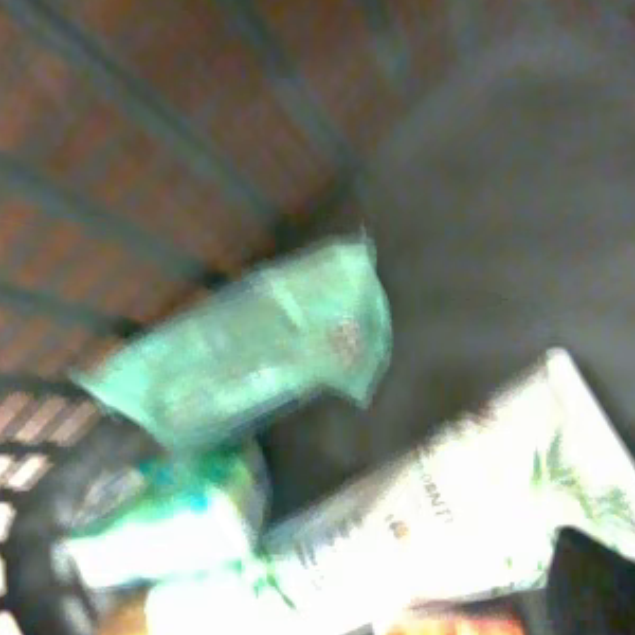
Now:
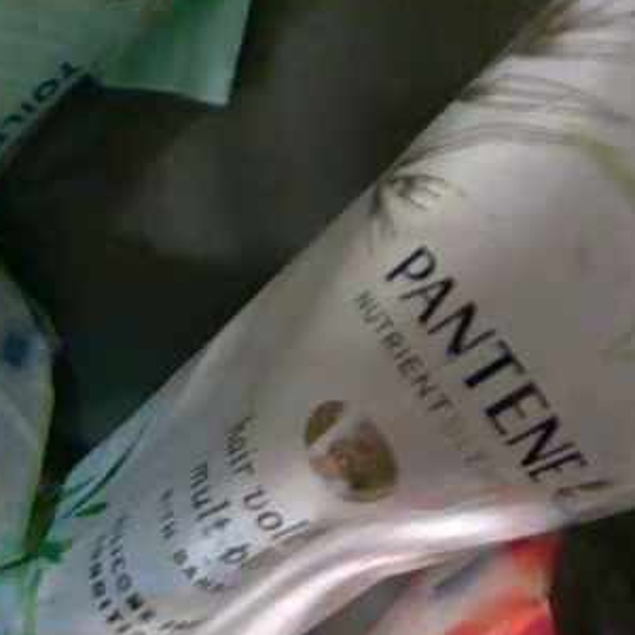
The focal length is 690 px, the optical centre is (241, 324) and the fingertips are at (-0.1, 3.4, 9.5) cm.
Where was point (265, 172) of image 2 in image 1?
[373, 435]
